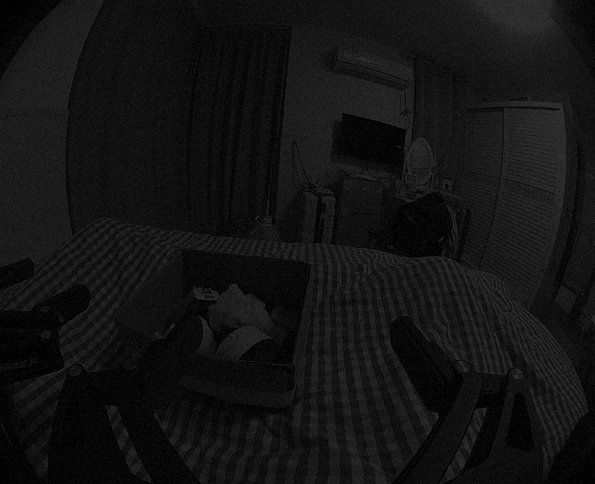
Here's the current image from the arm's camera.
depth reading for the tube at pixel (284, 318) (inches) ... 13.4
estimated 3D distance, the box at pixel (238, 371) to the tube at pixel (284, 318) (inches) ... 6.3
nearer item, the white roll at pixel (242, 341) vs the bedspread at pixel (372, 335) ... white roll
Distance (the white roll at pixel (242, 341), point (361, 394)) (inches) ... 6.1
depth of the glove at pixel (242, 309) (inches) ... 12.8
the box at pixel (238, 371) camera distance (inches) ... 7.2
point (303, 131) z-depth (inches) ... 82.3
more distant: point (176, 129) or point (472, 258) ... point (472, 258)
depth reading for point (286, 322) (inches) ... 13.1
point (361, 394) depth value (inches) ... 8.9
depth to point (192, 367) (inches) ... 7.5
